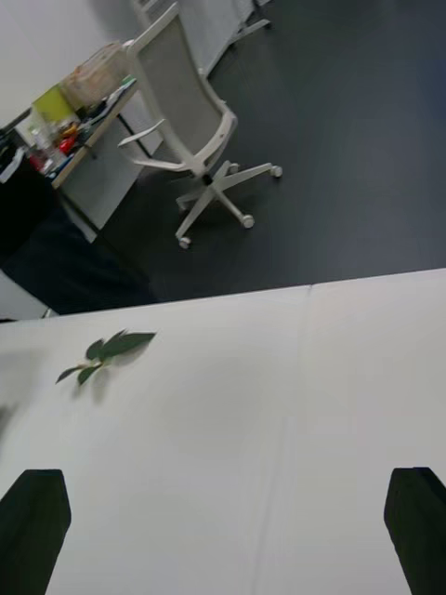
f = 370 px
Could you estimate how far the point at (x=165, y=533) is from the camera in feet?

1.1

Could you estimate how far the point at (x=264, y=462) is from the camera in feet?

1.1

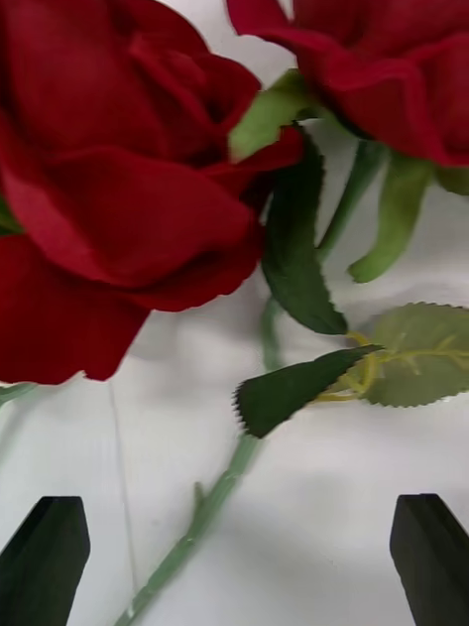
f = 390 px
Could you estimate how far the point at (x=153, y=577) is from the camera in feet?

0.5

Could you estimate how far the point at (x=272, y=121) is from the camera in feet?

0.2

